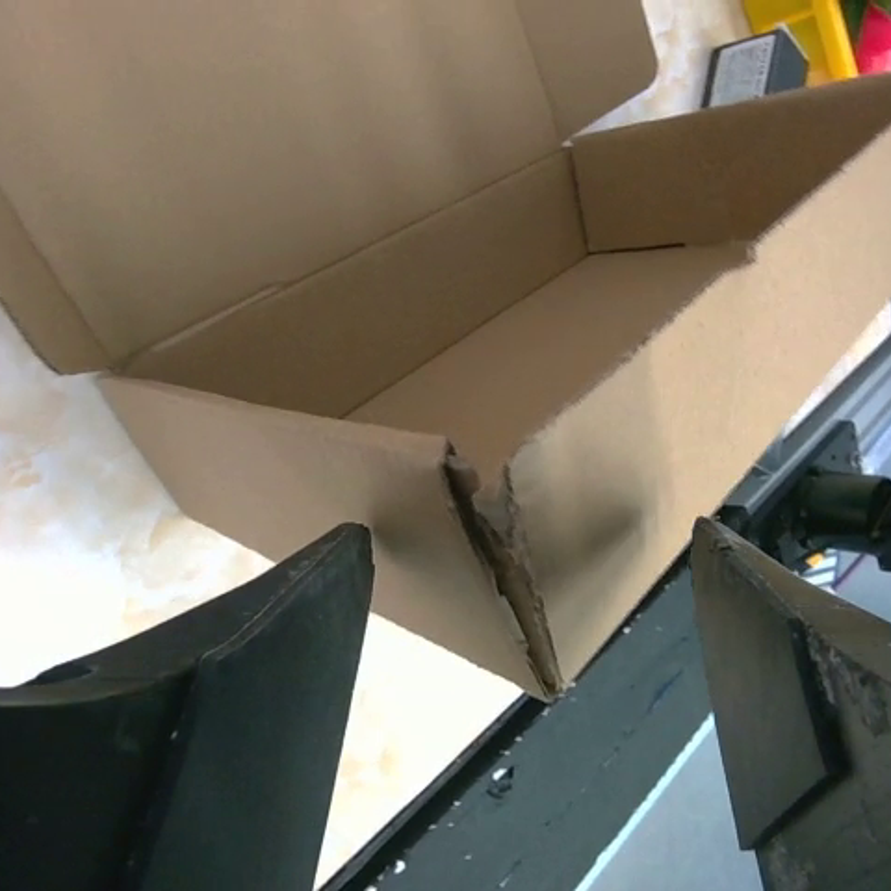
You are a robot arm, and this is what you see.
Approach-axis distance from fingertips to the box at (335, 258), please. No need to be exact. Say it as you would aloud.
One hundred seventy-one millimetres
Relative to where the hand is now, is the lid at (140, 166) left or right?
Left
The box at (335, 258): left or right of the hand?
Left
